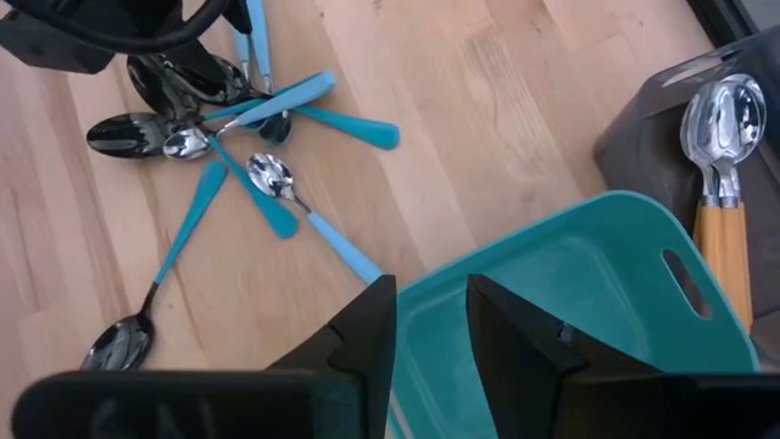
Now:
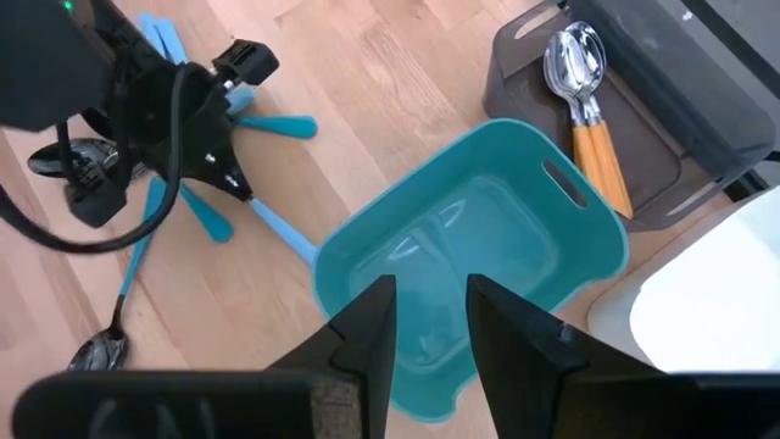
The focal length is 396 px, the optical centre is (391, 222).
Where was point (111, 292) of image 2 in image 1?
[146, 276]
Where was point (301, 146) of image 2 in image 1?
[375, 157]
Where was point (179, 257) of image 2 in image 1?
[221, 254]
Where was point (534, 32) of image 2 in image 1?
[685, 80]
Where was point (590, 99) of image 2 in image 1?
[731, 172]
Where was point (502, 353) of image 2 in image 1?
on the gripper
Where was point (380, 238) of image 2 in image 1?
[445, 286]
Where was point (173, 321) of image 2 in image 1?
[203, 322]
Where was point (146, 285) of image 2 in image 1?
[182, 277]
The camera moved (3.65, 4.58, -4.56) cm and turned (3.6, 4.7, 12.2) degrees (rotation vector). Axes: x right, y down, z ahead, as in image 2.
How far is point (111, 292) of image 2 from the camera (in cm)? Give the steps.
In image 1: (146, 276)
Lens distortion: small
Without the rotation = (146, 276) rotated by (-3.6, -4.7, -12.2) degrees = (116, 363)
Shift in y = 363 - 292 = 71 px
Pixels from centre = 363 - 222 = 141 px
Depth = (focal length · move down - pixels from centre · move ahead) / shift = (396 · 4.58 - 141 · (-4.56)) / 71 = (1813.68 - (-642.96)) / 71 = 2456.64 / 71 = 34.6 cm
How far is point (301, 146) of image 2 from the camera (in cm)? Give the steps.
In image 1: (375, 157)
Lens distortion: small
Without the rotation = (375, 157) rotated by (-3.6, -4.7, -12.2) degrees = (332, 190)
Shift in y = 190 - 146 = 44 px
Pixels from centre = 190 - 222 = -32 px
Depth = (focal length · move down - pixels from centre · move ahead) / shift = (396 · 4.58 - (-32) · (-4.56)) / 44 = (1813.68 - 145.92) / 44 = 1667.76 / 44 = 37.9 cm
